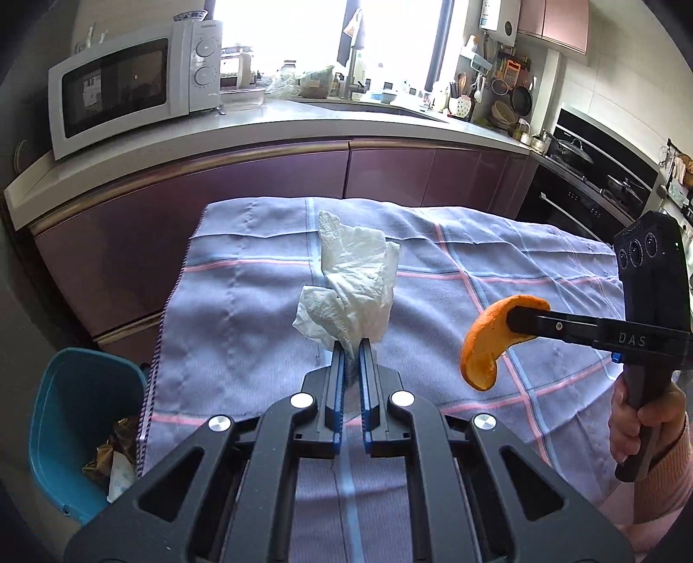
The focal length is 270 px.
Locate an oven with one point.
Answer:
(584, 190)

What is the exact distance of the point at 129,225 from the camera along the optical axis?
0.353 metres

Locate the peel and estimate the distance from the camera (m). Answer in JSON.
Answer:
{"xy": [490, 347], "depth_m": 0.148}

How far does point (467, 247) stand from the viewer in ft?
1.059

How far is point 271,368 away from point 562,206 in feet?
5.664

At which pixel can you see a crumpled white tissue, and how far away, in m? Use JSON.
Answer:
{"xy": [352, 286], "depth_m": 0.120}

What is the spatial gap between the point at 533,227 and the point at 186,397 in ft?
1.870

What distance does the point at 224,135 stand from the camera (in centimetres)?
37.8

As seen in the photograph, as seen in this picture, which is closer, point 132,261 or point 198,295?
point 198,295

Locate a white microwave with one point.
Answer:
[131, 82]

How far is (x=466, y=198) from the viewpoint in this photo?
1054mm

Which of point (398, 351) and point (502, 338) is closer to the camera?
point (502, 338)

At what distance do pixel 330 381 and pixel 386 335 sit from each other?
127 millimetres

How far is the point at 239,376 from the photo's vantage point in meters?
0.163

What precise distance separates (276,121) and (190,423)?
48.8 cm

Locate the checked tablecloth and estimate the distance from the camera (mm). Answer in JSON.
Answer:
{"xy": [242, 312], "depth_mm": 194}

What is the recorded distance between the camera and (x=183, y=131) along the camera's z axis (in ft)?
1.154

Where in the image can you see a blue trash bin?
(74, 429)

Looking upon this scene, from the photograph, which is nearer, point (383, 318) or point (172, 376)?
point (383, 318)

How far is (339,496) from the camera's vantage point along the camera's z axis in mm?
116

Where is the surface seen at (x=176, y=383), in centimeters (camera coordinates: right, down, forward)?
(-12.1, 7.3, 14.7)

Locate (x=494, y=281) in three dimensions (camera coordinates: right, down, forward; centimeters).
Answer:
(17.4, 0.2, 28.7)

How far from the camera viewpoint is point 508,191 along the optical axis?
4.369 ft
